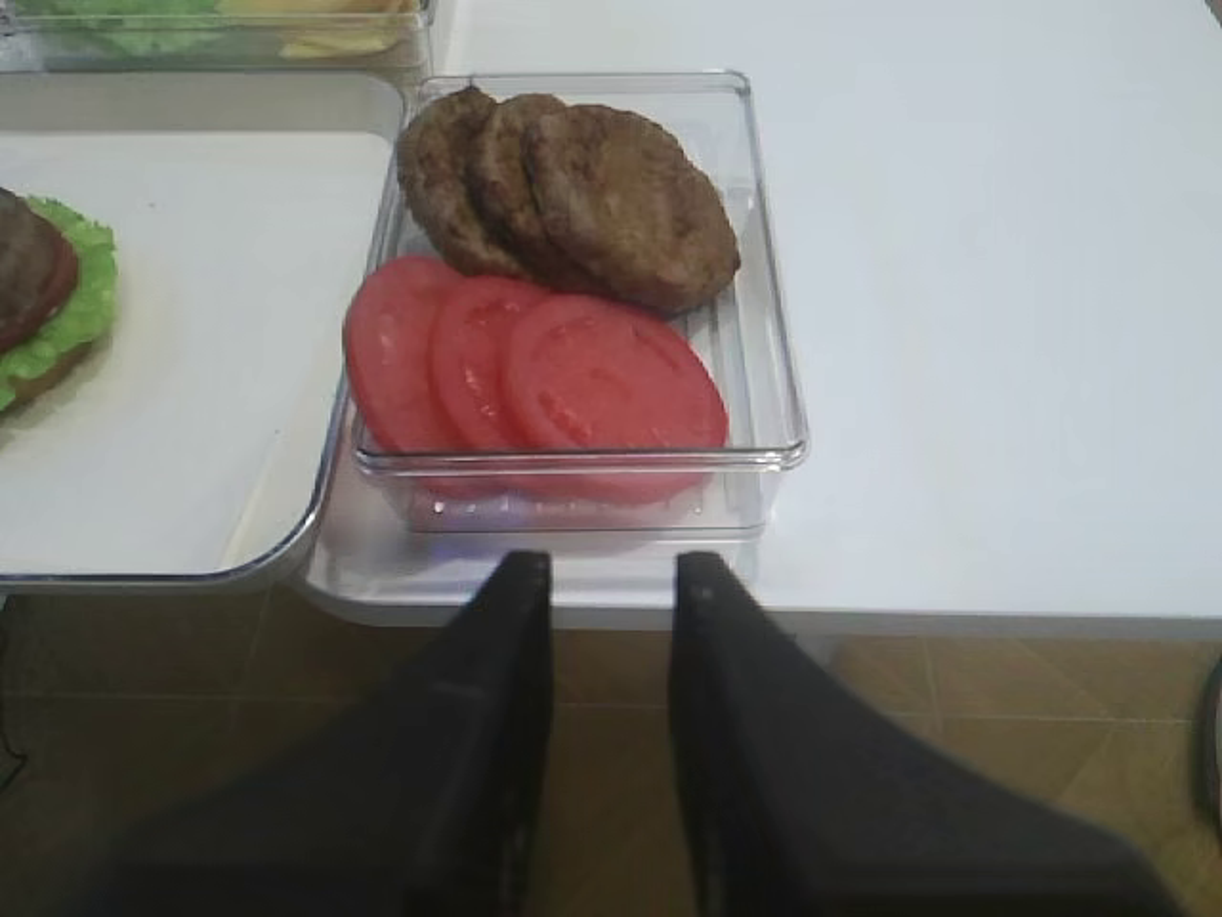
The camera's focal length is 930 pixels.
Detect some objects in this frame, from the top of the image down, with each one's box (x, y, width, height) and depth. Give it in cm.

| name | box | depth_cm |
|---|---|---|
| clear plastic container | [10, 0, 425, 76] | 41.2 |
| clear plastic container | [351, 73, 457, 464] | 35.4 |
| white tray | [0, 73, 405, 515] | 32.5 |
| brown burger patty | [397, 88, 132, 191] | 33.4 |
| brown burger patty | [468, 94, 132, 198] | 32.8 |
| brown burger patty | [523, 105, 218, 208] | 34.1 |
| brown burger patty | [0, 189, 63, 163] | 32.5 |
| green lettuce leaf | [0, 197, 118, 212] | 33.6 |
| red tomato slice | [344, 256, 135, 243] | 28.7 |
| red tomato slice | [432, 277, 116, 174] | 30.8 |
| red tomato slice | [502, 294, 225, 208] | 30.9 |

